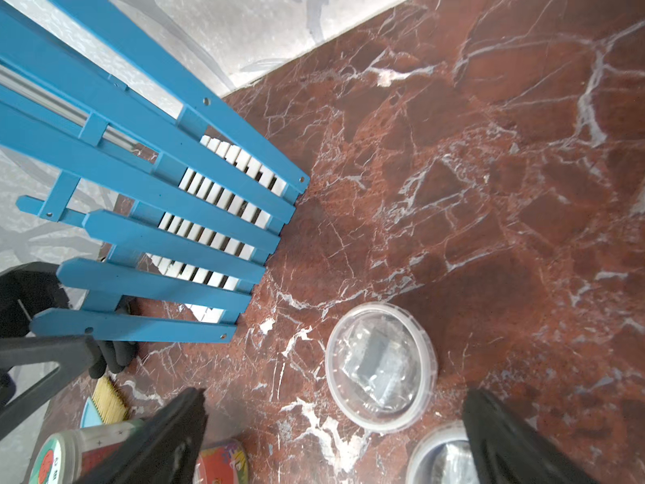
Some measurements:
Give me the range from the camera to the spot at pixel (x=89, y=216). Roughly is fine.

The depth is 0.20 m.

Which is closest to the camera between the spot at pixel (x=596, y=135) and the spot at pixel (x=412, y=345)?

The spot at pixel (x=412, y=345), it seems.

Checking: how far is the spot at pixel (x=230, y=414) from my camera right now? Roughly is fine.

The spot at pixel (x=230, y=414) sits about 0.29 m away.

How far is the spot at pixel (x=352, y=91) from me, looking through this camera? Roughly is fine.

The spot at pixel (x=352, y=91) sits about 0.33 m away.

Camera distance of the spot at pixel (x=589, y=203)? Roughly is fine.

It's about 0.18 m away.

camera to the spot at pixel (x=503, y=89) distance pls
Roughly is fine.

Looks like 0.23 m.

